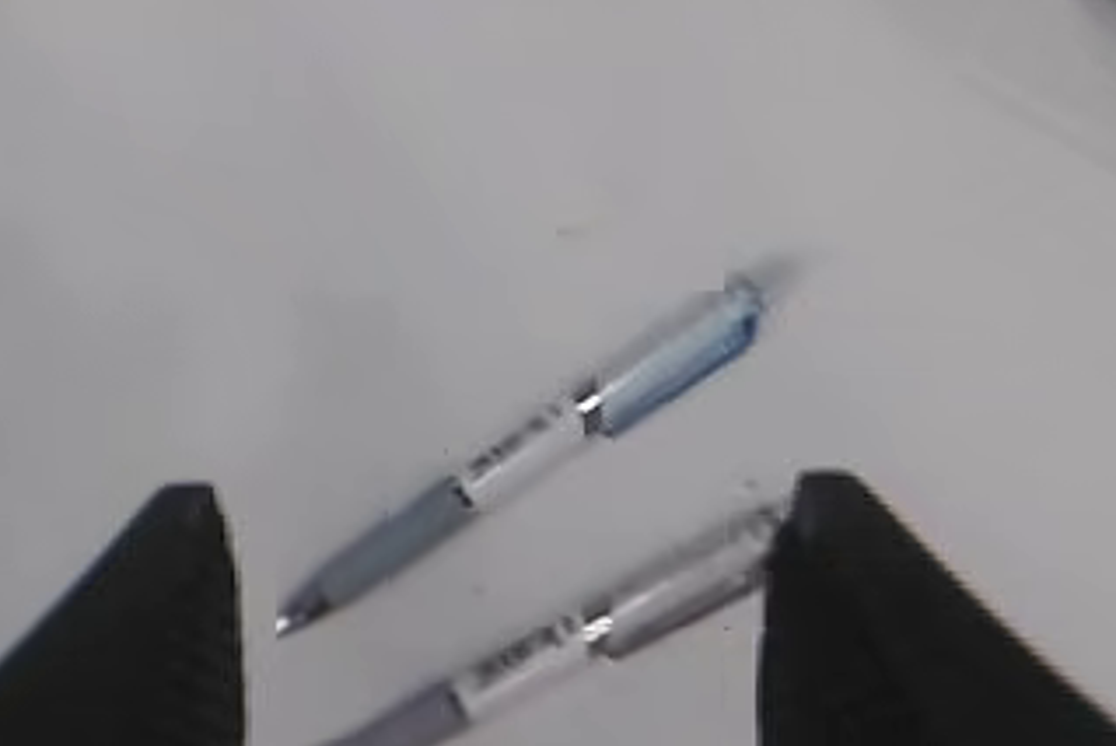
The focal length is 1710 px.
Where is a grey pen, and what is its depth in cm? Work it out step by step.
Pixel: (715, 323)
Opposite edges: (278, 620), (770, 292)
Apparent span = √((770 - 278)² + (620 - 292)²) = 591 px
Actual span ≈ 14.0 cm
Distance from the camera = focal length × actual span / apparent span = 1710 × 14.0 / 591 = 40.5 cm
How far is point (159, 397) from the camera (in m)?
0.417
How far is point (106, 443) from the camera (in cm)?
41.6
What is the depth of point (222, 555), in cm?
10.9
